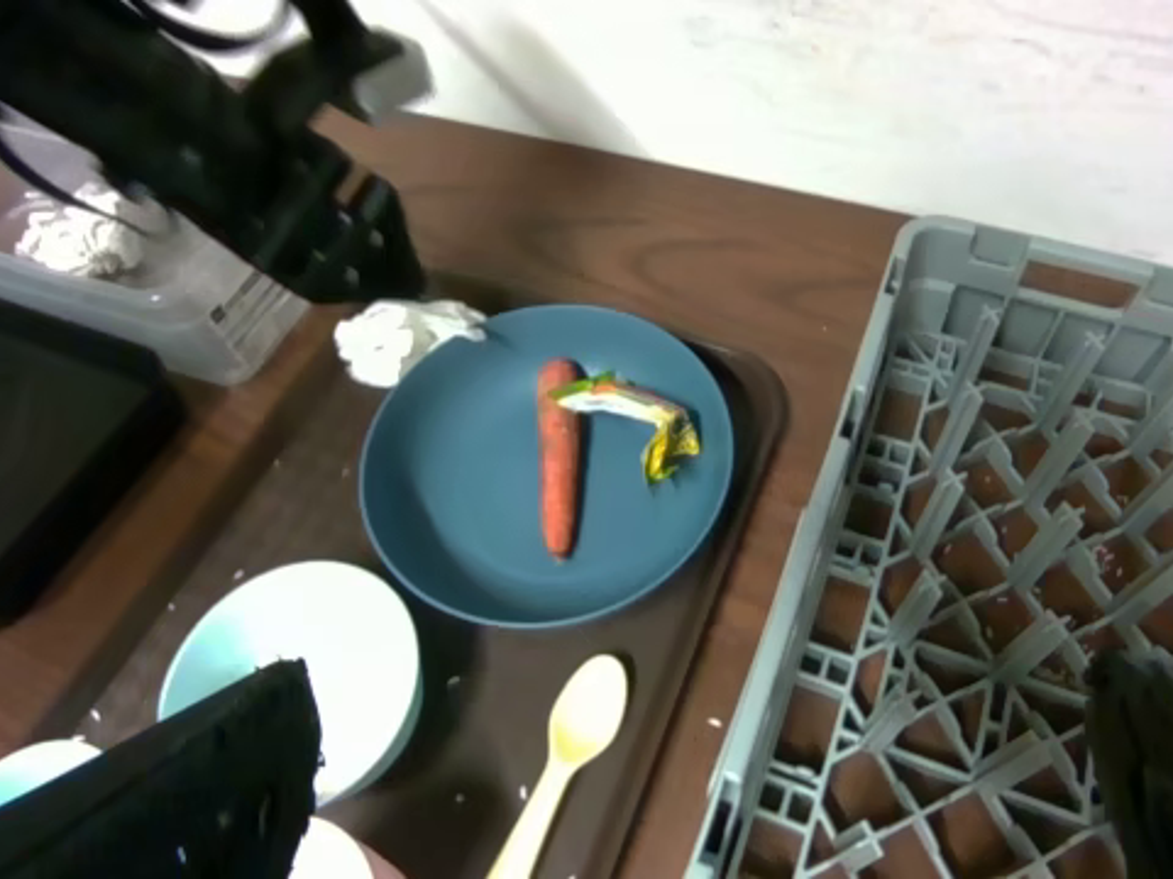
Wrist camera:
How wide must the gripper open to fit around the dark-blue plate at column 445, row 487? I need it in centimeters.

20 cm

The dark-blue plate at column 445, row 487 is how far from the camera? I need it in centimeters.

46 cm

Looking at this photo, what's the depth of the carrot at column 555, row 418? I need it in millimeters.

461 mm

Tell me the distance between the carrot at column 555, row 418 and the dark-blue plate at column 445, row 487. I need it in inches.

3 in

